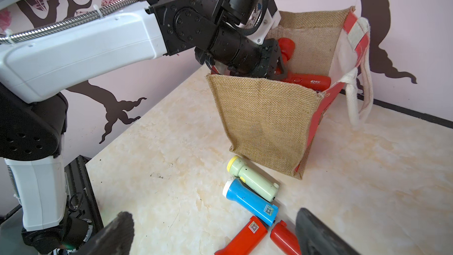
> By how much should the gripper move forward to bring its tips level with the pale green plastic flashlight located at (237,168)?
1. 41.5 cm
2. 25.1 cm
2
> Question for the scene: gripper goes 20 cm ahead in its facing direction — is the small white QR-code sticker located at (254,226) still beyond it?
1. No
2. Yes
1
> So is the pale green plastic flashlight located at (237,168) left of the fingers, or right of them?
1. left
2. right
2
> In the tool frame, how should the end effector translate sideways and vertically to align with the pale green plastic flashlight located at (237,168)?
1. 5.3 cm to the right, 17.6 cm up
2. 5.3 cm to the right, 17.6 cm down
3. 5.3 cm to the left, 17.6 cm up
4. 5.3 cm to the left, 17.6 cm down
2
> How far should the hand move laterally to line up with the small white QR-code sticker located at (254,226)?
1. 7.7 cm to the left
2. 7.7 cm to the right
2
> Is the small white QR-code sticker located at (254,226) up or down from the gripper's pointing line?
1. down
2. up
1
